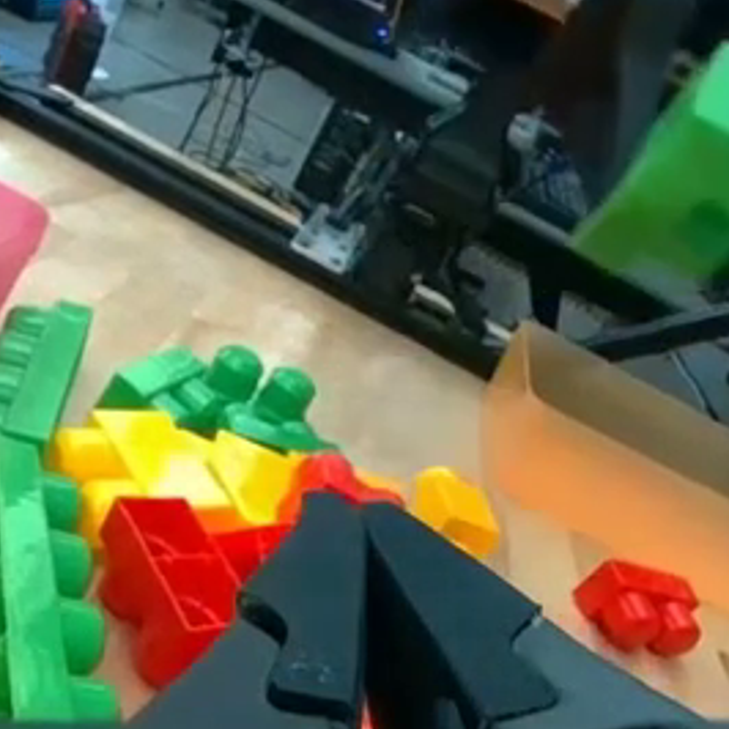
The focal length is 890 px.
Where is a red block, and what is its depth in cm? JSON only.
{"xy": [168, 585], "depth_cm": 28.6}
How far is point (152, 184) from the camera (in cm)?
74.7
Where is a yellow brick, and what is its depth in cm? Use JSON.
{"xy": [450, 502], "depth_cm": 42.2}
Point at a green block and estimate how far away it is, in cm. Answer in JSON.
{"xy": [28, 623], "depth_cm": 25.2}
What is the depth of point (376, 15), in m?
1.256
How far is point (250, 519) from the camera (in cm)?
34.7
